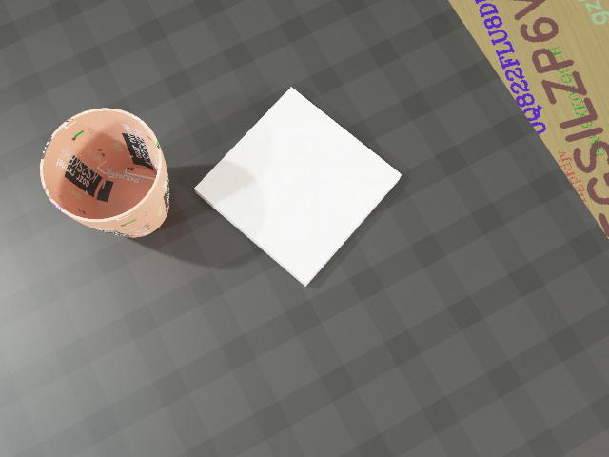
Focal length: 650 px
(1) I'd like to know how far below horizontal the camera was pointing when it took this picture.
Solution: 75°
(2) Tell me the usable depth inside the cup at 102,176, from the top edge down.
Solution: 5.0 centimeters
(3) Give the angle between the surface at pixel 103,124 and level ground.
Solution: 85°
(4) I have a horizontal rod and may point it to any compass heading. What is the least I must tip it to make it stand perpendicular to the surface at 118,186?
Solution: 90°
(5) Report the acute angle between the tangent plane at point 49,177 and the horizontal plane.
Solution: 87°
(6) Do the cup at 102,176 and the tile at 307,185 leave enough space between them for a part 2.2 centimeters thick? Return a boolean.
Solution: false
